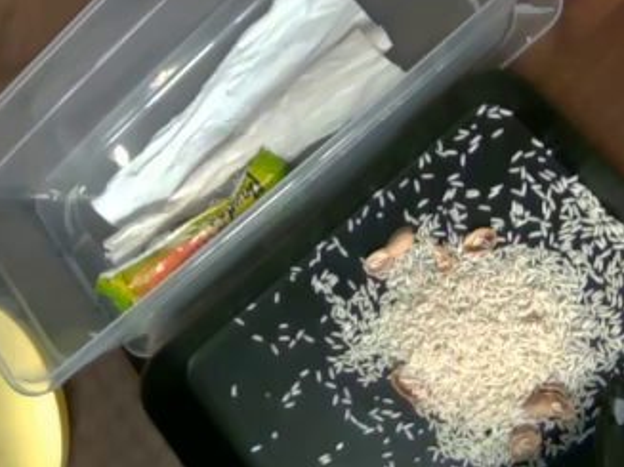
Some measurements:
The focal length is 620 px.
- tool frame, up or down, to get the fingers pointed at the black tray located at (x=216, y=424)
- down
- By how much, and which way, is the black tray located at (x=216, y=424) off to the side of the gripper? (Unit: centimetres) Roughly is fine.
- left by 4 cm
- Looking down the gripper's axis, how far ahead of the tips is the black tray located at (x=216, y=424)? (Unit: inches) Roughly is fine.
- 8 in
